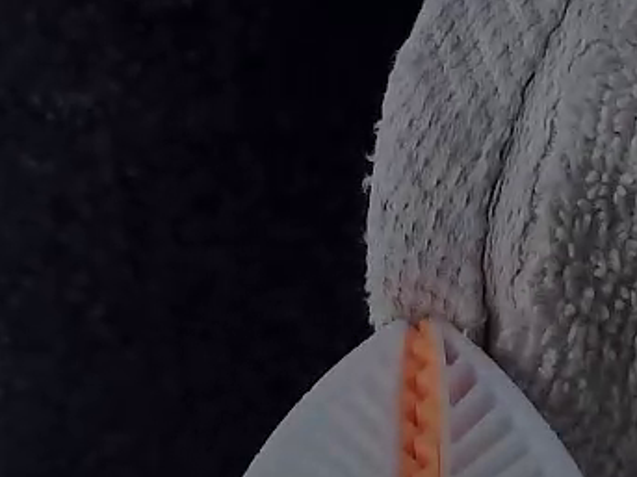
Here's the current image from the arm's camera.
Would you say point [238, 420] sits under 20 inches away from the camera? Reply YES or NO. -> YES.
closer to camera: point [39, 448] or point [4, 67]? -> Point [39, 448].
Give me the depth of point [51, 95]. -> About 10.7 inches.
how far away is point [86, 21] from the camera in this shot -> About 10.5 inches.
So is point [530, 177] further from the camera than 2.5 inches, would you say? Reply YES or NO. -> YES.
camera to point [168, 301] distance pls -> About 9.0 inches.
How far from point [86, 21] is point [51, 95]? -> About 0.9 inches.
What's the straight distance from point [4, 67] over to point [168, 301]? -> About 4.2 inches.
